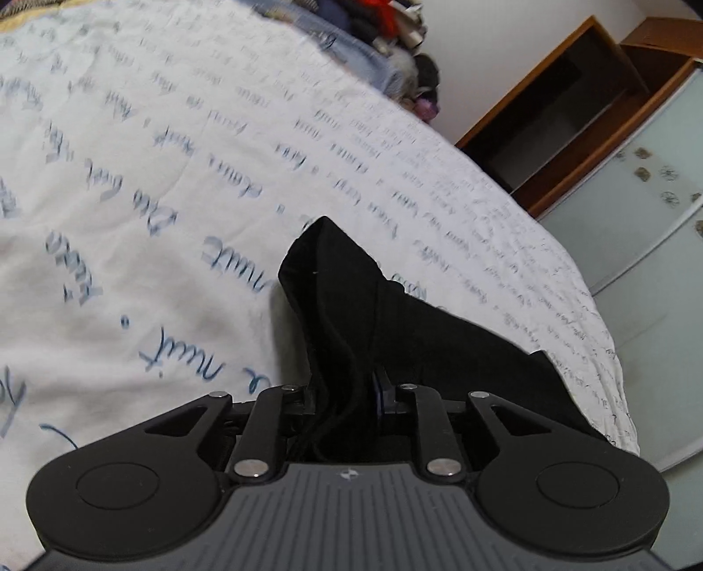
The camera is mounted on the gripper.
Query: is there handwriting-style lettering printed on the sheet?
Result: Yes, all over it.
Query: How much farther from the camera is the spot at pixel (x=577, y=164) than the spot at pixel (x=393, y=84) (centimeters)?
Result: approximately 50.1 cm
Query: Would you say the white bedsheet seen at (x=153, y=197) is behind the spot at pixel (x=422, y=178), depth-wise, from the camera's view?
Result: no
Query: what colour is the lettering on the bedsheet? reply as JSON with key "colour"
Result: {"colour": "blue"}
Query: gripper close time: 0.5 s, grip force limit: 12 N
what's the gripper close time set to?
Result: The gripper close time is set to 0.5 s.
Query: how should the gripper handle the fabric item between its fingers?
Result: Pinch a raised fold of the cloth and lift slowly so it doesn't snag or pull the sheet along.
